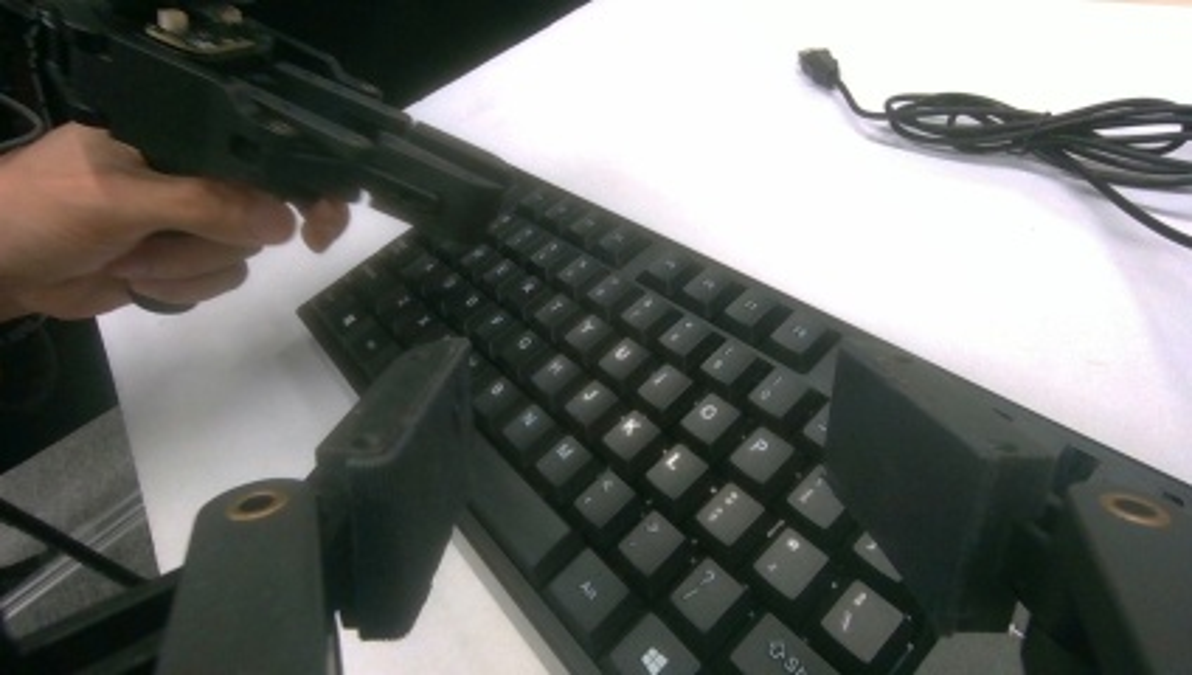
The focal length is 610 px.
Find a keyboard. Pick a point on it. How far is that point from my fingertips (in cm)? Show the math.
Where the fingertips would meet: at (643, 373), depth ≈ 11.2 cm
Keyboard: at (676, 549), depth ≈ 15.5 cm
Ahead = object depth − fingertip depth = 15.5 − 11.2 = 4.3 cm
Right of the fingertips ≈ 1.2 cm
Down from the fingertips ≈ 4.7 cm
Distance = √(ahead² + right² + down²) = √(4.3² + 1.2² + 4.7²) = 6.5 cm
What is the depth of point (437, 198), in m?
0.203
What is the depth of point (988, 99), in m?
0.263
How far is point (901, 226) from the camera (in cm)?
24.3
